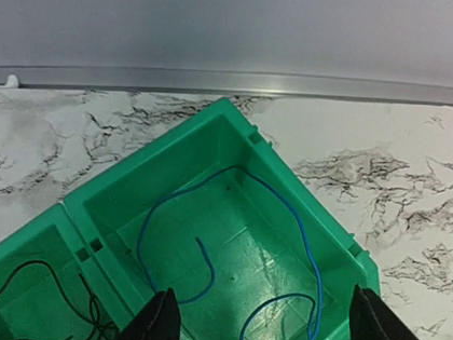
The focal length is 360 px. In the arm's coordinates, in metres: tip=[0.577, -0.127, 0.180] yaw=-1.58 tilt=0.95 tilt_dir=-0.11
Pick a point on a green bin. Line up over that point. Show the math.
Green bin: pixel (248, 231)
Where the gripper would land: (234, 308)
Offset right in the image ~ 0.010 m
Offset up in the image ~ 0.059 m
Image right, in the arm's axes = (cos(yaw), sin(yaw)) = (cos(-1.58), sin(-1.58)) = (-0.009, -1.000)
Image up, in the arm's axes = (-sin(yaw), cos(yaw)) = (1.000, -0.009)
Move = offset right * image right + offset up * image up = 0.010 * (-0.009, -1.000) + 0.059 * (1.000, -0.009) = (0.059, -0.011) m
Target = tip + move = (0.577, -0.127) + (0.059, -0.011) = (0.636, -0.138) m
Distance to move = sqrt(0.059**2 + (-0.011)**2) = 0.060 m
Already lined up (within 0.02 m)? 0.060 >= 0.02, so no
